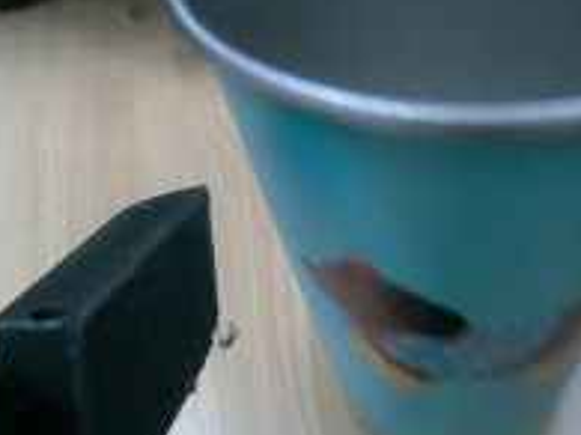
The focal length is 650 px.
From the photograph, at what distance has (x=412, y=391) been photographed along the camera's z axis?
118 millimetres

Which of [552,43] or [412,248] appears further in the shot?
[552,43]

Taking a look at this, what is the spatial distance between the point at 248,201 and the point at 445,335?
12.8 centimetres

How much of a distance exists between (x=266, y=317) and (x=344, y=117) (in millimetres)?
121

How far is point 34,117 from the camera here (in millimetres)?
269

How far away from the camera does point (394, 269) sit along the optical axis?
9.0cm

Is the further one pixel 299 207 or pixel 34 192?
pixel 34 192

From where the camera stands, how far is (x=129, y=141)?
25.1 cm

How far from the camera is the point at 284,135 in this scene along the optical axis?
8.3 cm

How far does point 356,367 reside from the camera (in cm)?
12.5

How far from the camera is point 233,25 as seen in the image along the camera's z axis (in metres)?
0.111

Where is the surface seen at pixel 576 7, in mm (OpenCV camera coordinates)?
(57, -42, 122)

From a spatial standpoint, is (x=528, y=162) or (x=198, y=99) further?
(x=198, y=99)

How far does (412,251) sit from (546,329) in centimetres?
3.0

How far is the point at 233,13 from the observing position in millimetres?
112

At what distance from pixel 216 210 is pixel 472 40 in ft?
0.359

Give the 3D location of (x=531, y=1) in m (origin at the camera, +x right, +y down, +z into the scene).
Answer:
(0.050, -0.045, 0.127)
